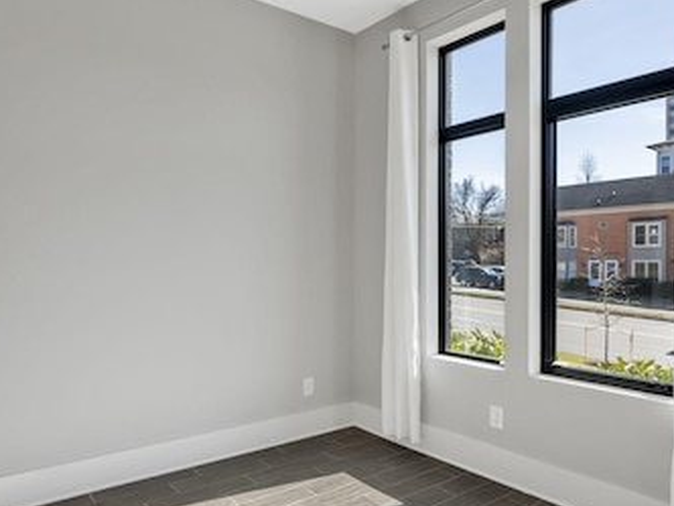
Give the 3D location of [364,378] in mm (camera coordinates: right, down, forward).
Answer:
(191, 943, 4136)

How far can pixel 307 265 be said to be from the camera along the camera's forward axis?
13.0ft

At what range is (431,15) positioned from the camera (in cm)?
368

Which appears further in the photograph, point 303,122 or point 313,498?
point 303,122

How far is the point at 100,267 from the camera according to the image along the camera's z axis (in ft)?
9.83

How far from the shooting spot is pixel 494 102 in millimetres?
3492

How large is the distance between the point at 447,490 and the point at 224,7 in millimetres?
3221

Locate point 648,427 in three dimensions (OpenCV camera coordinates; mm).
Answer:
(1411, 800, 2614)

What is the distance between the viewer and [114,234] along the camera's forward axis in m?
3.05

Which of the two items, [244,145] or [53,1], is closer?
[53,1]

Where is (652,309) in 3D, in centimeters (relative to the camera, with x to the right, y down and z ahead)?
(151, 28, 277)

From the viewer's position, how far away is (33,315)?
2.77 m

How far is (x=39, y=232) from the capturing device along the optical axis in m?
2.79

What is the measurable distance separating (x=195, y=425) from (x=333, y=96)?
8.28ft

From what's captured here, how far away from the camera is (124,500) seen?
9.28 ft

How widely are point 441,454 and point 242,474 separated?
1.26 m

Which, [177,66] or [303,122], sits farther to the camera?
[303,122]

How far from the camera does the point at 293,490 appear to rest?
3.02 m

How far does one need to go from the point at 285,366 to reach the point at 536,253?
1799 mm

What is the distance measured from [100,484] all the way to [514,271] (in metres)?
2.59

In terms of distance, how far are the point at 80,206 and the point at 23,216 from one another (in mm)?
290
